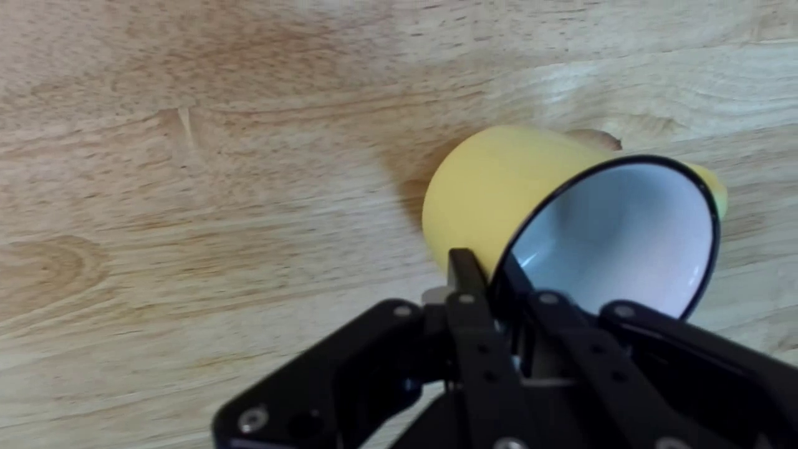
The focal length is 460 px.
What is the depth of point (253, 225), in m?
0.232
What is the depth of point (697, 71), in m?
0.250
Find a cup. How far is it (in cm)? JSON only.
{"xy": [602, 220], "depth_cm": 22.1}
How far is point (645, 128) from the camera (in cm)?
25.8
